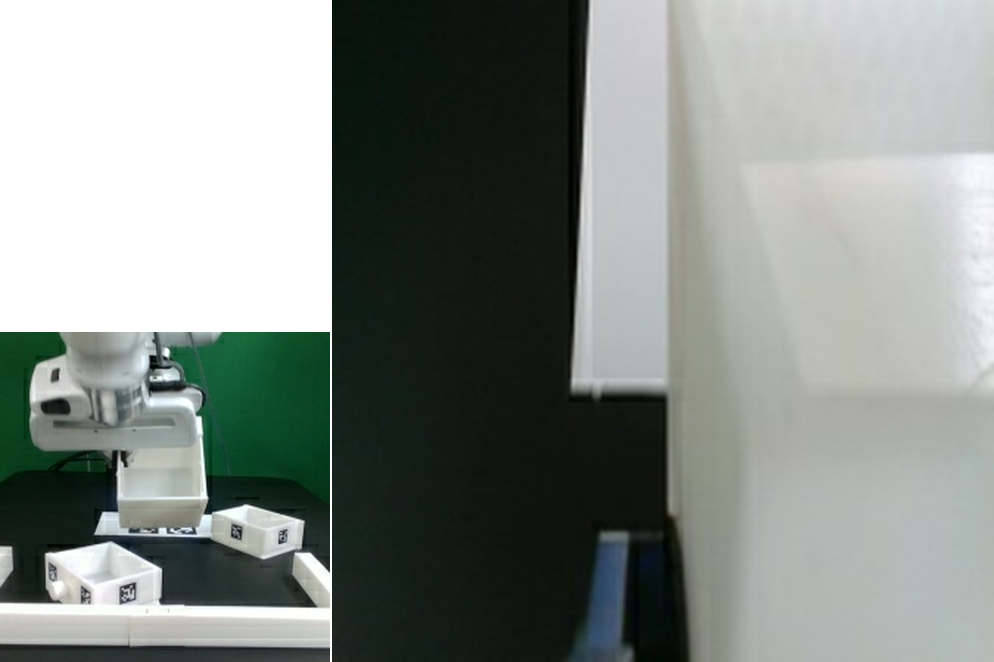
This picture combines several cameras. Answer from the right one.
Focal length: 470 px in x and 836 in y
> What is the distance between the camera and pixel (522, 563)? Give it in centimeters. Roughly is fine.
20 cm
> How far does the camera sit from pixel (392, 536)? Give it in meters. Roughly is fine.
0.20 m
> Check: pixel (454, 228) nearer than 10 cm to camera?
No
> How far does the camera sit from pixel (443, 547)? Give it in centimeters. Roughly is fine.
20 cm
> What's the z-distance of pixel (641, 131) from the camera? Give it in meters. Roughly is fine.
0.24 m
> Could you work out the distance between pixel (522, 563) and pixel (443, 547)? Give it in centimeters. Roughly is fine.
3 cm
